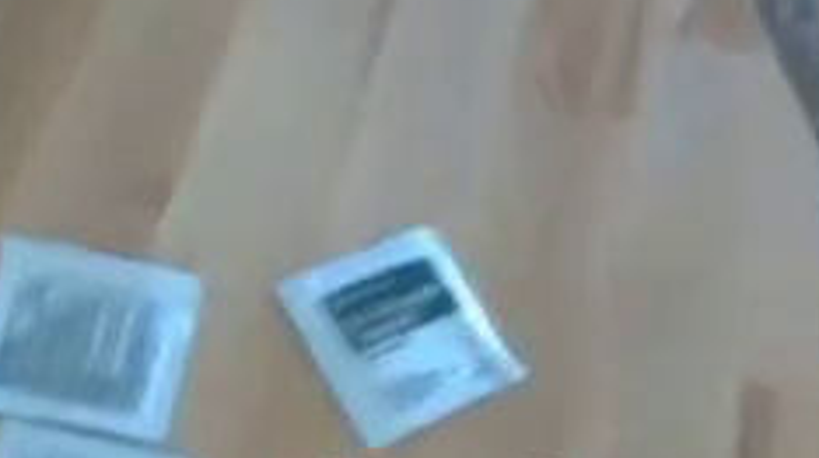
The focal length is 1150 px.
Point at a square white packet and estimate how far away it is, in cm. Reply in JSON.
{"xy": [386, 312], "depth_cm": 32.9}
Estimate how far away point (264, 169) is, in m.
0.346
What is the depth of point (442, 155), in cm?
36.0
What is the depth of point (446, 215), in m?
0.349
